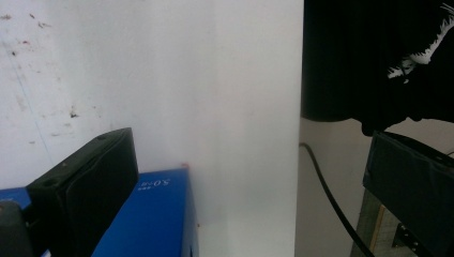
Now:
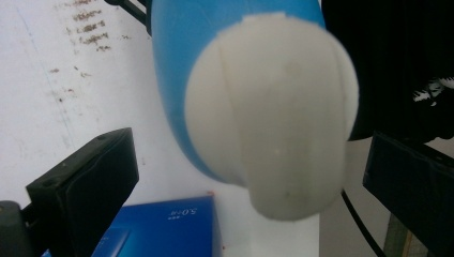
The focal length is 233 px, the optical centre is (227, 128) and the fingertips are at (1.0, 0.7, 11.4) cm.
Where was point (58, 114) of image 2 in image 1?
[10, 70]
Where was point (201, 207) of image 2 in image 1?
[175, 179]
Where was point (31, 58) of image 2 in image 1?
out of view
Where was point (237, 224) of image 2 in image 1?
[213, 199]
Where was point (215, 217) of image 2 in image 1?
[190, 193]
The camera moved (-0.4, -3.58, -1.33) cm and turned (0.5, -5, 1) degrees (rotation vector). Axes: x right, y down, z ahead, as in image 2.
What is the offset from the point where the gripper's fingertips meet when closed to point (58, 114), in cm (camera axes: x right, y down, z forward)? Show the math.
Match in image 1: (10, 70)
Lens distortion: small
Without the rotation = (10, 70) rotated by (-0.5, 5, -1) degrees = (45, 80)
Shift in y = 80 - 114 = -34 px
Pixels from centre = 80 - 128 = -48 px
Depth = (focal length * move down - pixels from centre * move ahead) / shift = (233 * (-3.58) - (-48) * (-1.33)) / (-34) = (-834.14 - 63.84) / (-34) = -897.98 / (-34) = 26.4 cm
Right of the camera ~ -19.3 cm
Down from the camera ~ -1.7 cm
From the fingertips = (right, down, depth) - fingertips = (-19.3, -1.7, 26.4) - (1.0, 0.7, 11.4) = (-20.3, -2.4, 15.0) cm
Is that point where the fingertips would close? no
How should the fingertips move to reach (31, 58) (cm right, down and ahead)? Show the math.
Match in image 1: out of view, so can't triangulate
Estimated depth ~ 24.0 cm
Right of the camera ~ -20.4 cm
Down from the camera ~ -7.3 cm
From the fingertips = (right, down, depth) - fingertips = (-20.4, -7.3, 24.0) - (1.0, 0.7, 11.4) = (-21.4, -8.0, 12.6) cm
Is that point where the fingertips would close? no
